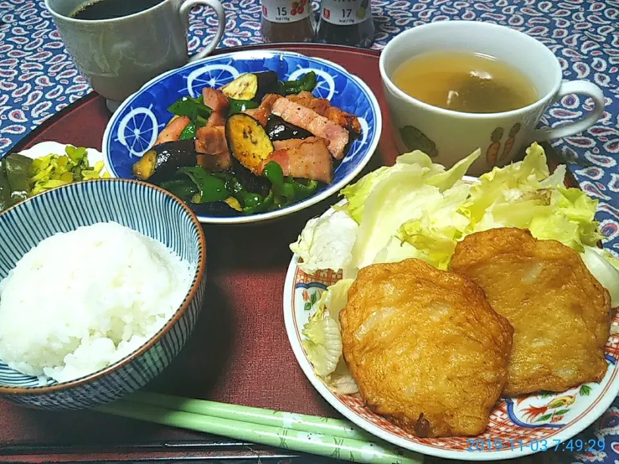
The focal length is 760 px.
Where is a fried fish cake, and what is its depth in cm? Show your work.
Position in the image: (425, 348)
Endpoints: (363, 268), (486, 425)
Apparent size = √((486 - 363)² + (425 - 268)²) = 199 px
Actual size ≈ 8.9 cm
Depth = focal length × actual size / apparent size = 760 × 8.9 / 199 = 34.0 cm
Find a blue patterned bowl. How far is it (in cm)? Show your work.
Position in the image: (222, 71)
Endpoints: (112, 116), (379, 110)
Apparent size = √((379 - 112)² + (116 - 110)²) = 267 px
Actual size ≈ 17.5 cm
Depth = focal length × actual size / apparent size = 760 × 17.5 / 267 = 49.8 cm
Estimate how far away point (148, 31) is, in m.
0.497
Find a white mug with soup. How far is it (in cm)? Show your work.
Position in the image: (474, 92)
Endpoints: (383, 80), (602, 106)
Apparent size = √((602 - 383)² + (106 - 80)²) = 221 px
Actual size ≈ 13.6 cm
Depth = focal length × actual size / apparent size = 760 × 13.6 / 221 = 46.8 cm
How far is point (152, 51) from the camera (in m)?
0.510
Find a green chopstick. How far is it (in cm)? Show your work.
Position in the image: (255, 415)
Endpoints: (126, 397), (381, 440)
Apparent size = √((381 - 126)² + (440 - 397)²) = 259 px
Actual size ≈ 12.3 cm
Depth = focal length × actual size / apparent size = 760 × 12.3 / 259 = 36.1 cm
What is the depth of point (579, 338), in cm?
34.3
